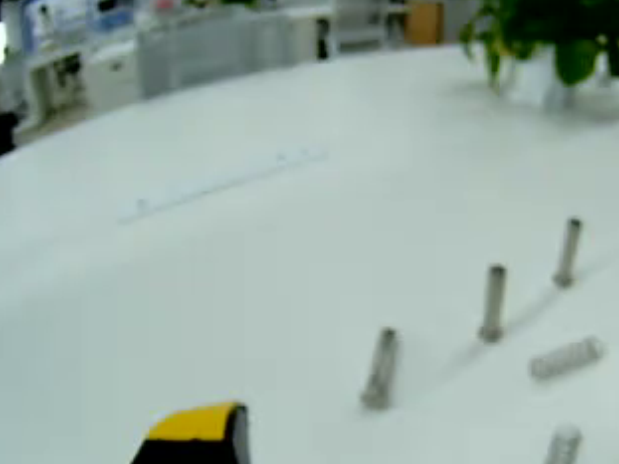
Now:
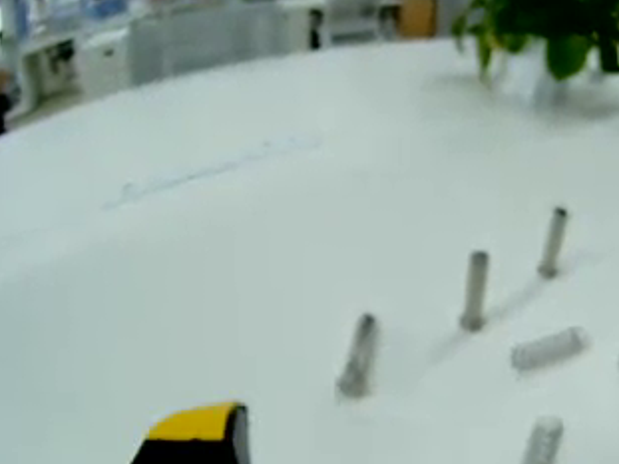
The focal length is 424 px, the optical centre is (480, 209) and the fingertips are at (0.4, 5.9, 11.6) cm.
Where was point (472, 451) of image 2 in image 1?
[492, 460]
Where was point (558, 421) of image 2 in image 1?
[576, 429]
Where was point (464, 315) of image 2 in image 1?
[483, 327]
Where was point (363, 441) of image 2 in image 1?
[382, 450]
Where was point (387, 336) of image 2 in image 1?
[407, 349]
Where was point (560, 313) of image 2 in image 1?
[575, 322]
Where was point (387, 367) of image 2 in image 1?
[407, 379]
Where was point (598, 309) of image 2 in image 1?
[611, 318]
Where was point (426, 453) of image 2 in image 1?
[448, 462]
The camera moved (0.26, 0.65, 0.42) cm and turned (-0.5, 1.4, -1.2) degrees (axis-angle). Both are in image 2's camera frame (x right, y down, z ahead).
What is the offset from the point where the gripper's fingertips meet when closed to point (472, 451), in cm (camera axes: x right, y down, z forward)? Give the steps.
Match in image 1: (492, 460)
Lens distortion: too large to triangulate
Depth by eye ≈ 19.7 cm
Right of the camera ≈ -0.4 cm
Down from the camera ≈ 12.7 cm
Offset = (right, down, depth) − fingertips = (-0.4, 12.7, 19.7) − (0.4, 5.9, 11.6) = (-0.8, 6.8, 8.1) cm
Between the fingers? no
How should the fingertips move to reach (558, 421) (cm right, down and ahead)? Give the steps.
Match in image 1: (576, 429)
Lens distortion: too large to triangulate
Depth by eye ≈ 21.7 cm
Right of the camera ≈ 4.4 cm
Down from the camera ≈ 12.0 cm
Offset = (right, down, depth) − fingertips = (4.4, 12.0, 21.7) − (0.4, 5.9, 11.6) = (4.0, 6.1, 10.1) cm
Between the fingers? no
